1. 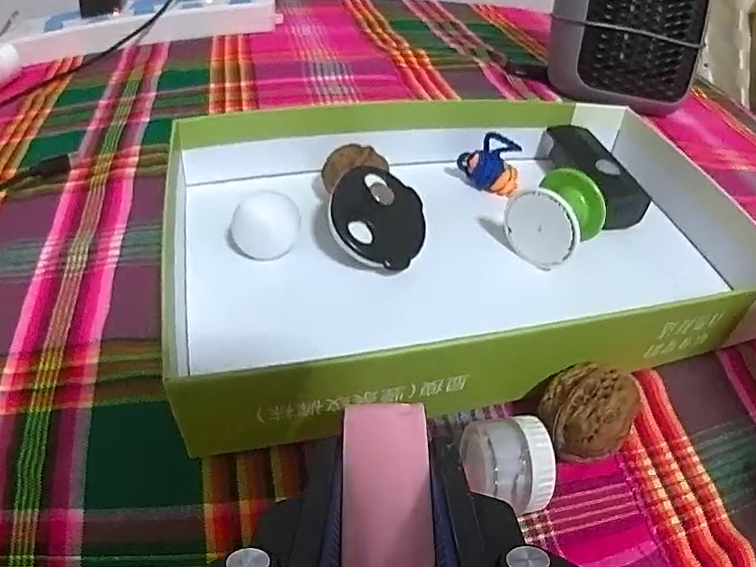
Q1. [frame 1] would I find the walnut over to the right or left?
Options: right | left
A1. right

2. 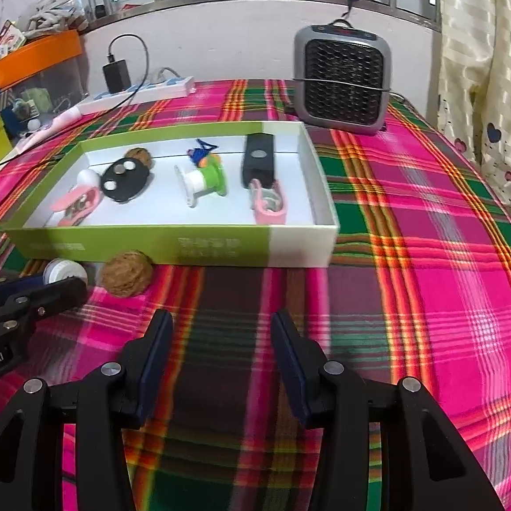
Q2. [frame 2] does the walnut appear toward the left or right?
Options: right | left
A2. left

